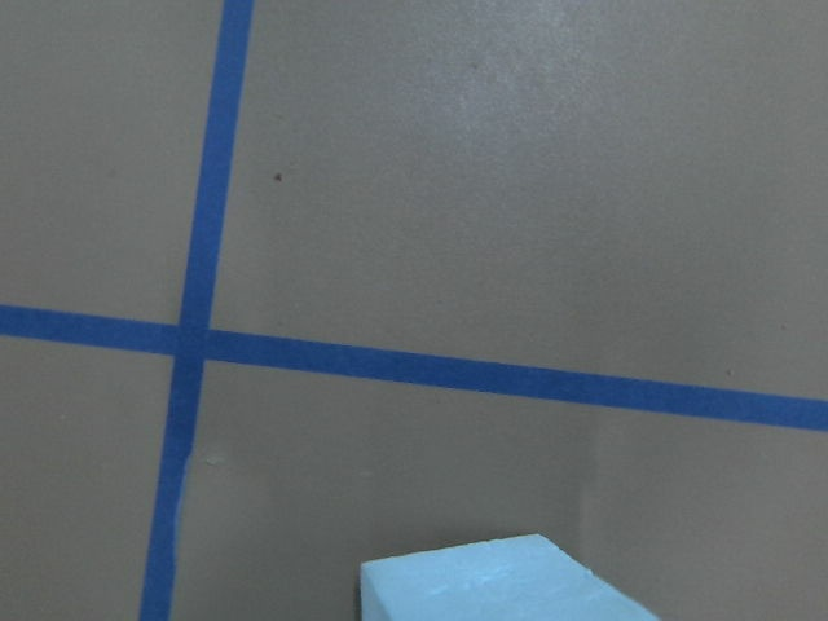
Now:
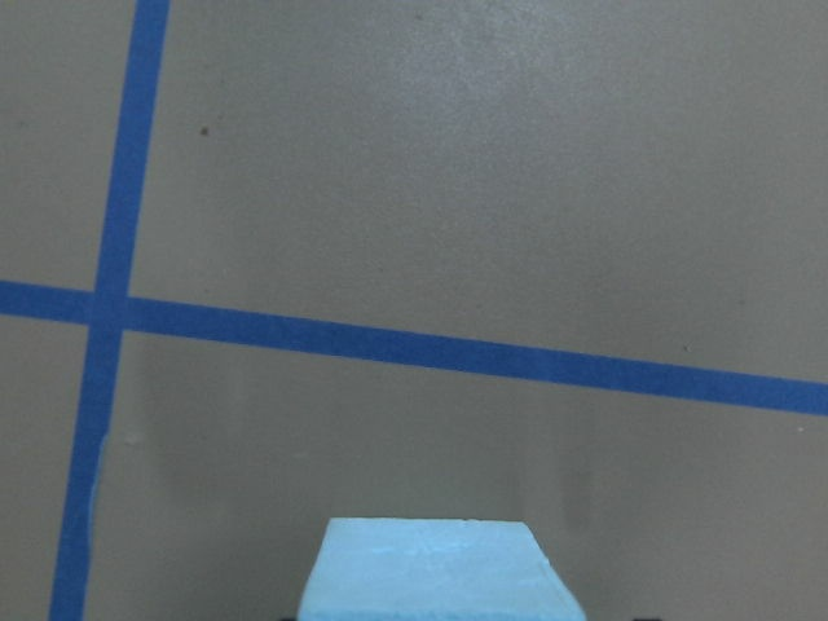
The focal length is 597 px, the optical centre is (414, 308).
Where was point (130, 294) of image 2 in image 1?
[211, 327]
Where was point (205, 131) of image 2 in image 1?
[278, 177]
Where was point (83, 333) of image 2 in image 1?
[169, 363]
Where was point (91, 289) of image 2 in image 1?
[175, 322]
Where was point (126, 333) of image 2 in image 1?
[207, 362]
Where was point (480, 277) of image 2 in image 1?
[533, 308]
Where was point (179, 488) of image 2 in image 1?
[256, 504]
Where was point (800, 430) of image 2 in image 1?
out of view
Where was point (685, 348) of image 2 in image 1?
[729, 373]
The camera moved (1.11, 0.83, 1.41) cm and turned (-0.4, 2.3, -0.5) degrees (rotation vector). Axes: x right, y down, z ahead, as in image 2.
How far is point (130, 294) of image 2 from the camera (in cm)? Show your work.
Match in image 1: (211, 327)
Lens distortion: small
With the camera's turn undone = (211, 327) rotated by (0.4, -2.3, 0.5) degrees = (184, 321)
Shift in x = 184 − 130 = 54 px
Pixels from centre = 184 − 414 = -230 px
Depth = (focal length × move right − pixels from centre × move ahead) ÷ shift = (597 × 1.11 − (-230) × 1.41) ÷ 54 = (662.67 − (-324.3)) ÷ 54 = 986.97 ÷ 54 = 18.3 cm
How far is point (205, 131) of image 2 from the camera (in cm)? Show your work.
Match in image 1: (278, 177)
Lens distortion: small
With the camera's turn undone = (278, 177) rotated by (0.4, -2.3, 0.5) degrees = (253, 170)
Shift in x = 253 − 205 = 48 px
Pixels from centre = 253 − 414 = -161 px
Depth = (focal length × move right − pixels from centre × move ahead) ÷ shift = (597 × 1.11 − (-161) × 1.41) ÷ 48 = (662.67 − (-227.01)) ÷ 48 = 889.68 ÷ 48 = 18.5 cm
